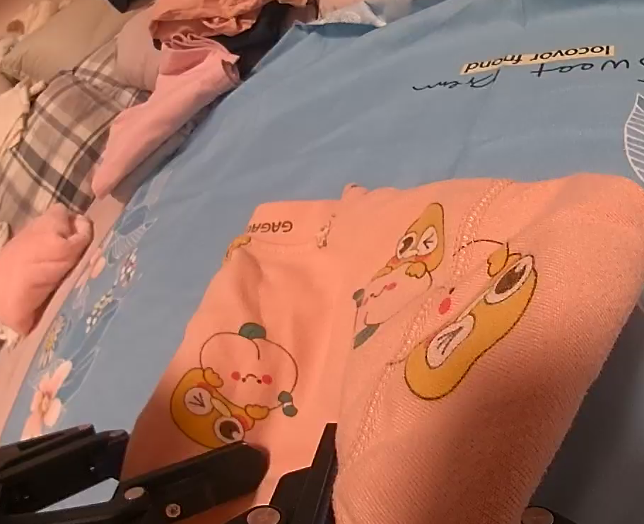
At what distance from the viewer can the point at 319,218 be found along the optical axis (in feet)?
0.609

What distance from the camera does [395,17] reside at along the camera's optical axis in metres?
0.375

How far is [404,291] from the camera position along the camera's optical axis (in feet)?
0.376

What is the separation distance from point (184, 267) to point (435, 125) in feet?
0.661

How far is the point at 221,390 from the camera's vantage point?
0.496ft

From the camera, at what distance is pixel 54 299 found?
0.551 metres

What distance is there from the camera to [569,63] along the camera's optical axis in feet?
0.695

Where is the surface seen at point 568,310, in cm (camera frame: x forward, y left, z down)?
(6.5, -4.1, 0.7)

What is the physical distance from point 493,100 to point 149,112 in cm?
48.0

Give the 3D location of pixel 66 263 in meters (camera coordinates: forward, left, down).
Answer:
(0.566, 0.379, -0.012)

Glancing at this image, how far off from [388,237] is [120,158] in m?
0.518

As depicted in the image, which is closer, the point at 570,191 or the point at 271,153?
the point at 570,191

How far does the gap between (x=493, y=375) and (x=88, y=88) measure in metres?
1.070

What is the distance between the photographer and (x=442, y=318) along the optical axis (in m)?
0.090

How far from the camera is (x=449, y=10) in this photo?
1.000 ft

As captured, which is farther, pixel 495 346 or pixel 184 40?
pixel 184 40
